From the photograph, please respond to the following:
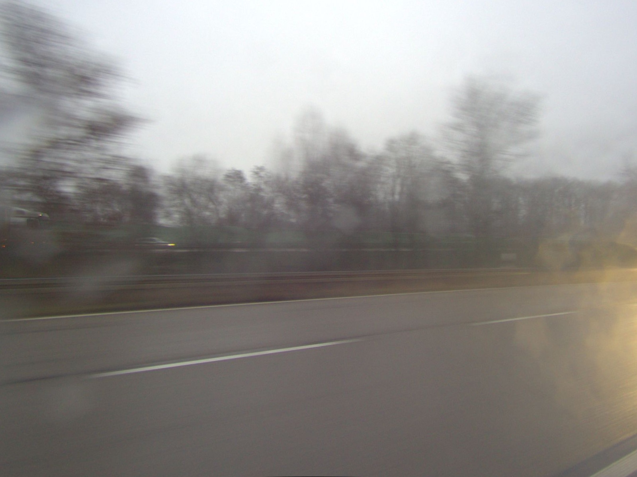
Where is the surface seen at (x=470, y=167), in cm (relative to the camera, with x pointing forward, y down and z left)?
(2017, -350, -780)

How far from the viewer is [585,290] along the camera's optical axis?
12817mm

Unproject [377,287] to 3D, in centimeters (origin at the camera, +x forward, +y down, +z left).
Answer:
(1182, 141, -177)

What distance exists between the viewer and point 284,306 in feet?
28.8

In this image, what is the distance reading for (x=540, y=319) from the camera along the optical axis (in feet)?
25.5

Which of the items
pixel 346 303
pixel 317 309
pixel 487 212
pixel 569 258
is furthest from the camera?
pixel 487 212

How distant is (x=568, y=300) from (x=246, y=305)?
8.24m

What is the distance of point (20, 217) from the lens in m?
11.6

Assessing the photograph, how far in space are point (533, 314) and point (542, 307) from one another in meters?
1.19

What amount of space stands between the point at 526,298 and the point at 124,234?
45.4 feet

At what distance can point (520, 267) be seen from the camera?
52.5ft

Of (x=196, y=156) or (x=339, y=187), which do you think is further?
(x=196, y=156)

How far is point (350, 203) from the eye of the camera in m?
25.6

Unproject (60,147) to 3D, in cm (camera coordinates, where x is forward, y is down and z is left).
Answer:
(1465, -329, 968)

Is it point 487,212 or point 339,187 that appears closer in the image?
point 487,212

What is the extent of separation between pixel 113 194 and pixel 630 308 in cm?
1497

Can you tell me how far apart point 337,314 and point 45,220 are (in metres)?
10.7

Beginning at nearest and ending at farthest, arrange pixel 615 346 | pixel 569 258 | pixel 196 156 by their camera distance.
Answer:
pixel 615 346 → pixel 569 258 → pixel 196 156

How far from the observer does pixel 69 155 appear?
14.7 meters

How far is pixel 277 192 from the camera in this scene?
89.8 ft

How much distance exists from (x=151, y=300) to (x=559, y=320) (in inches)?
339

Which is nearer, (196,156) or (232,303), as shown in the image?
(232,303)

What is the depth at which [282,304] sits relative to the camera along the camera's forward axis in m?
8.89
